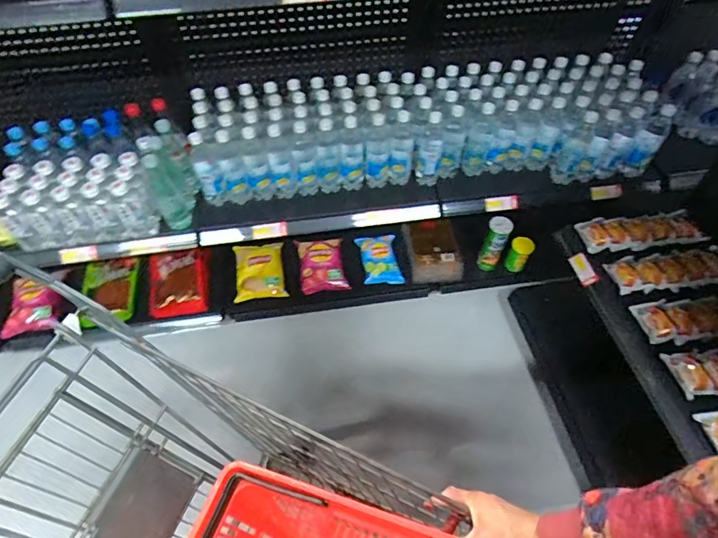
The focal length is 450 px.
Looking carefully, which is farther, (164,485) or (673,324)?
(673,324)

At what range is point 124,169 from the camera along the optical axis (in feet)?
3.636

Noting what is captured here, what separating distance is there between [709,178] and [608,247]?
0.477 metres

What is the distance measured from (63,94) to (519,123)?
1.234 metres

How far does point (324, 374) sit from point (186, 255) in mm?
588

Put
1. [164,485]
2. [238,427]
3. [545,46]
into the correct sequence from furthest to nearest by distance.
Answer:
[545,46] > [238,427] > [164,485]

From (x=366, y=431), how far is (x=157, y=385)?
0.765 m

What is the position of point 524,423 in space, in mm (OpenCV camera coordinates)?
(497, 463, 1352)

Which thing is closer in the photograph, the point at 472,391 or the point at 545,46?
the point at 472,391

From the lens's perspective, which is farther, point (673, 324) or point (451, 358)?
point (451, 358)

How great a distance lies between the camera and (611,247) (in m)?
1.174

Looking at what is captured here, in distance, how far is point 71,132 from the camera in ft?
3.732

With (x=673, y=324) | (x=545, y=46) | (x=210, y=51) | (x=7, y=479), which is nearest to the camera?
(x=7, y=479)

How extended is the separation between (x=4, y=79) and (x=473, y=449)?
1604 mm

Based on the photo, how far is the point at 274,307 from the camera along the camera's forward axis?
1418 millimetres

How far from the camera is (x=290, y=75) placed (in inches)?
48.22

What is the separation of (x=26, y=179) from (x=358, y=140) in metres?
0.821

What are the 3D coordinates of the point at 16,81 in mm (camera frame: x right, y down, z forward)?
(-865, -473, 1139)

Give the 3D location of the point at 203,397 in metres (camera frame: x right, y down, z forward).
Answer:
(-0.269, 0.223, 0.780)

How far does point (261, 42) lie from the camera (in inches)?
44.77

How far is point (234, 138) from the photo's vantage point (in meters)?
1.144

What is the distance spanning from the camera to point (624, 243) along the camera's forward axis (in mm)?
1178

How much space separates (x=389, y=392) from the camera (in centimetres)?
143.7
